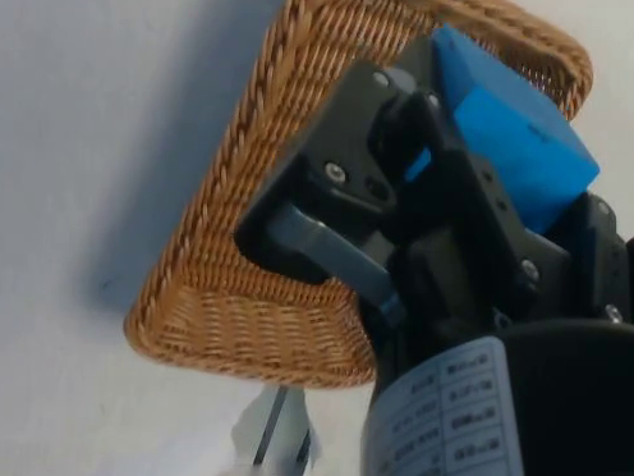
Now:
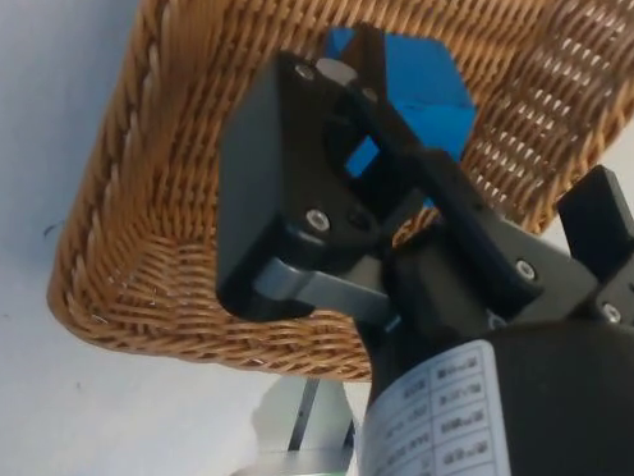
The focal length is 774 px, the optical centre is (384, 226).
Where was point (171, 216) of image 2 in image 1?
[198, 273]
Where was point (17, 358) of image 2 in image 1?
[63, 382]
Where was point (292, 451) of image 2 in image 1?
[256, 463]
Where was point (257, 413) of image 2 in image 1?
[236, 428]
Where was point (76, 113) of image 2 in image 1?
[143, 202]
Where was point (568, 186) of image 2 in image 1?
hidden
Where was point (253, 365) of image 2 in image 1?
[252, 377]
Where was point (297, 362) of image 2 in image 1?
[282, 375]
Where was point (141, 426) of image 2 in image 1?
[145, 440]
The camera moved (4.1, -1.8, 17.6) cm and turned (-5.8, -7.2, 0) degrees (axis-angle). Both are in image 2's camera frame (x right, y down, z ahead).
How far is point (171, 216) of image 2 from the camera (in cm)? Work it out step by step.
Match in image 1: (198, 273)
Lens distortion: small
With the camera's turn undone = (198, 273) rotated by (5.8, 7.2, 0) degrees = (299, 194)
Shift in x = 299 - 171 = 128 px
Pixels from centre = 299 - 384 = -85 px
Depth = (focal length * move right - pixels from centre * move ahead) / shift = (774 * 4.1 - (-85) * 17.6) / 128 = (3173.4 - (-1496)) / 128 = 4669.4 / 128 = 36.5 cm
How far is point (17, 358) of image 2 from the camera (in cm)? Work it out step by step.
Match in image 1: (63, 382)
Lens distortion: small
With the camera's turn undone = (63, 382) rotated by (5.8, 7.2, 0) degrees = (176, 297)
Shift in x = 176 - 17 = 159 px
Pixels from centre = 176 - 384 = -208 px
Depth = (focal length * move right - pixels from centre * move ahead) / shift = (774 * 4.1 - (-208) * 17.6) / 159 = (3173.4 - (-3660.8)) / 159 = 6834.2 / 159 = 43.0 cm
